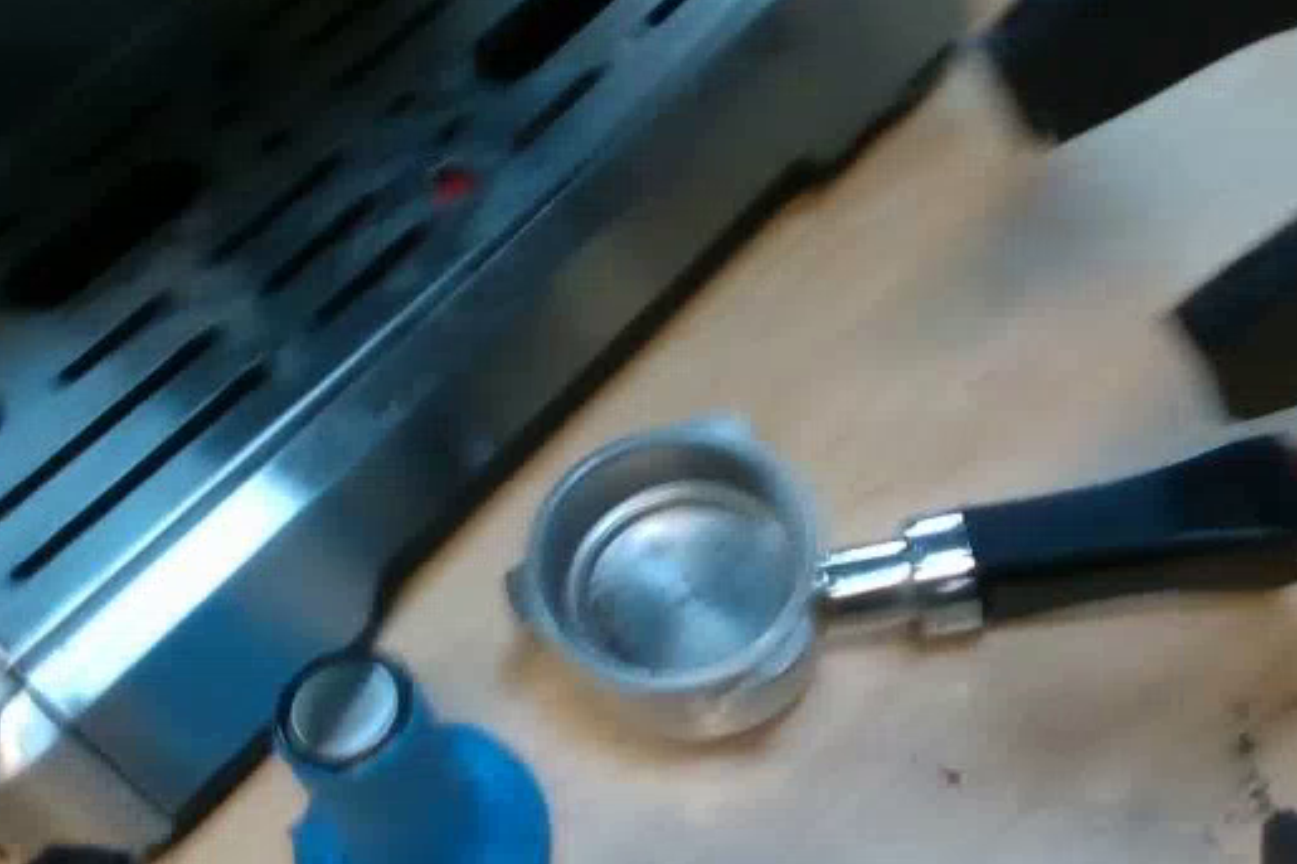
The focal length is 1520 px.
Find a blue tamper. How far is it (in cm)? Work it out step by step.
Pixel: (416, 827)
Endpoints: (295, 823), (540, 789)
Size in the image = √((540 − 295)² + (823 − 789)²) = 247 px
Real size ≈ 4.8 cm
Depth = focal length × real size ÷ size in the image = 1520 × 4.8 ÷ 247 = 29.5 cm
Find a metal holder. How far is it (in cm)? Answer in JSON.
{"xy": [683, 573], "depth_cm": 32.2}
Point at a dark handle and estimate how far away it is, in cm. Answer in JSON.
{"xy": [1134, 525], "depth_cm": 31.2}
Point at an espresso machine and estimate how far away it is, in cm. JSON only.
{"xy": [303, 285], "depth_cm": 32.4}
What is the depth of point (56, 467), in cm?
30.3
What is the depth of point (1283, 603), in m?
0.33
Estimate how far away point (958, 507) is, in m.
0.32
